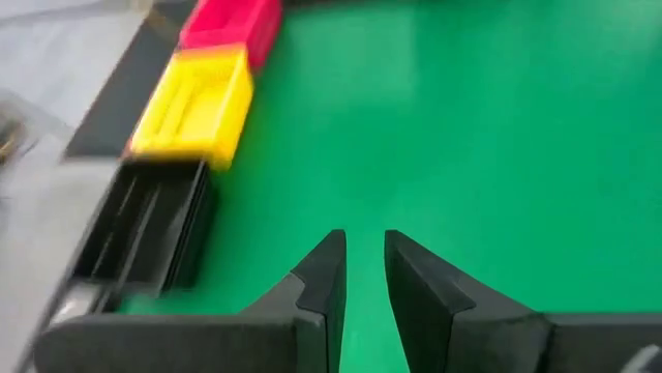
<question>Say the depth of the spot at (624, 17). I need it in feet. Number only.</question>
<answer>1.4</answer>
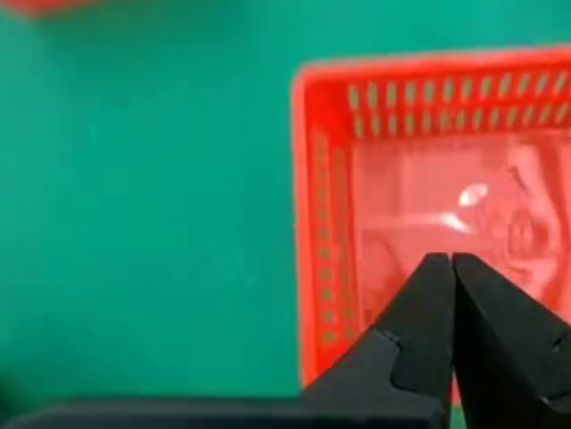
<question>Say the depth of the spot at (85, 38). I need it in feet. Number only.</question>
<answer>0.9</answer>
